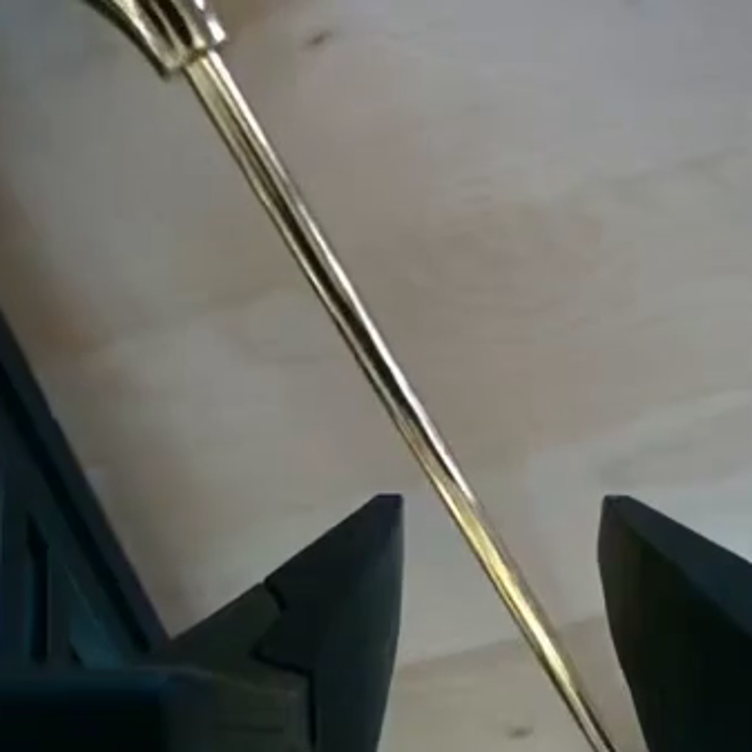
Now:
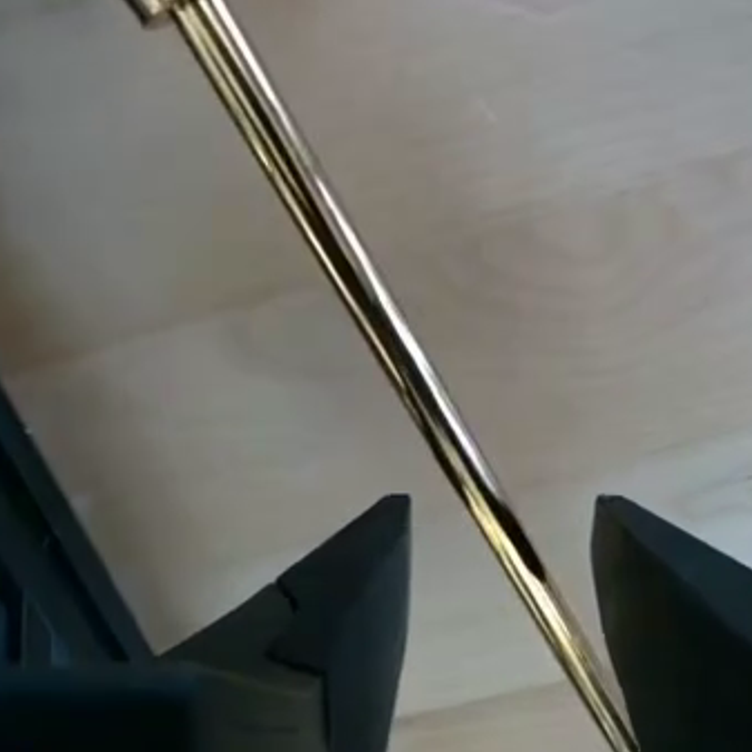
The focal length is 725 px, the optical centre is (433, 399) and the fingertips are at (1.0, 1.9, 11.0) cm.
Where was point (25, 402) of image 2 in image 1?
[54, 388]
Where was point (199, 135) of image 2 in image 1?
[202, 165]
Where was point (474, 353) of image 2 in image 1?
[435, 345]
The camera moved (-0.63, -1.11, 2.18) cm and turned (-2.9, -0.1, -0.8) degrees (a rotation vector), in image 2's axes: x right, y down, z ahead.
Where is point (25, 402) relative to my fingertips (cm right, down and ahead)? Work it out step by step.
In image 1: (54, 388)
Lens distortion: small
Without the rotation = (54, 388) rotated by (2.9, 0.1, 0.8) degrees = (55, 346)
Parallax in y = 346 - 402 = -56 px
Pixels from centre = 346 - 399 = -53 px
Depth = (focal length × move down - pixels from centre × move ahead) / parallax = (725 × (-1.11) - (-53) × 2.18) / (-56) = (-804.75 - (-115.54)) / (-56) = -689.21 / (-56) = 12.3 cm
Right of the camera = (x - centre x) × depth / focal length = (25 - 433) × 12.3 / 725 = -6.9 cm
Down from the camera = (y - centre y) × depth / focal length = (402 - 399) × 12.3 / 725 = 0.1 cm
Offset = (right, down, depth) - fingertips = (-6.9, 0.1, 12.3) - (1.0, 1.9, 11.0) = (-7.9, -1.8, 1.3) cm
Between the fingers? no
